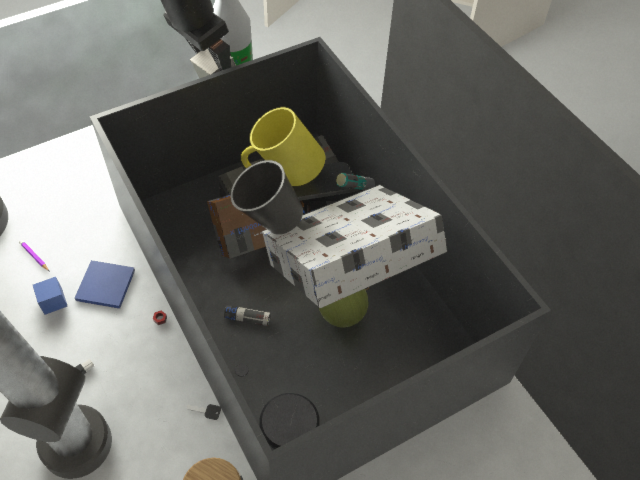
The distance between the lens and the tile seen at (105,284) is 116.8 cm.
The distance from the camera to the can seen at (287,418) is 101.4 cm.
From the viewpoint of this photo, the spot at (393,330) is 113.7 cm away.
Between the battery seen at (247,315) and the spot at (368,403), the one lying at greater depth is the battery seen at (247,315).
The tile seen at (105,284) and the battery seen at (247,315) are 24.2 cm apart.
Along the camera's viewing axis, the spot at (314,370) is 109.5 cm out.
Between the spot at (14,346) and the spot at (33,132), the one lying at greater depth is the spot at (33,132).
